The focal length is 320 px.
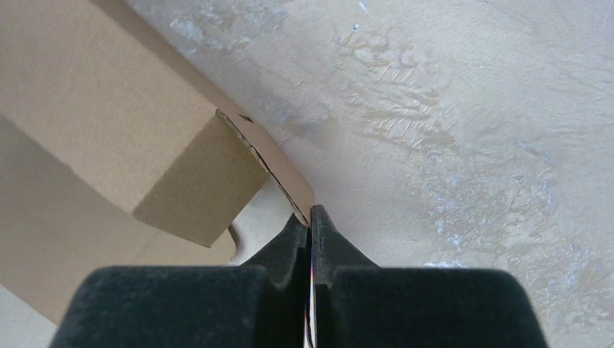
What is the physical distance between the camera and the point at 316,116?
0.198 meters

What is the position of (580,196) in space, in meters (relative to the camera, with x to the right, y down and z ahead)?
(0.174, 0.011, 0.202)

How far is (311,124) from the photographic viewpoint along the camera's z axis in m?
0.198

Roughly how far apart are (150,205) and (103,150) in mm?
25

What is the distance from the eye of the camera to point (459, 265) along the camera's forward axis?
0.683 ft

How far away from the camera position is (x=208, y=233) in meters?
0.144

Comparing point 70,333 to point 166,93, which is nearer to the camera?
point 70,333

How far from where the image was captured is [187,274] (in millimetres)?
34

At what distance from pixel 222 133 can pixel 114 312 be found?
9.2 cm

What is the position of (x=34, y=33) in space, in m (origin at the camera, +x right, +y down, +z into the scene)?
(-0.093, -0.049, 0.104)

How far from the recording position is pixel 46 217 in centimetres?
19.9

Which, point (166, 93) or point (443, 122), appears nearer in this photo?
point (166, 93)

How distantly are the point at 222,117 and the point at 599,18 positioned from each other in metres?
0.232

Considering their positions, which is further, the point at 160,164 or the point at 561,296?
the point at 561,296

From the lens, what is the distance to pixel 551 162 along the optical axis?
0.654ft

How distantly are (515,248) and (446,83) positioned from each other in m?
0.117

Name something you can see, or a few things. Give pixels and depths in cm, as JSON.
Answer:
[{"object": "box", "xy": [95, 95], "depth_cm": 10.6}]

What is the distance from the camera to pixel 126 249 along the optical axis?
0.670 ft
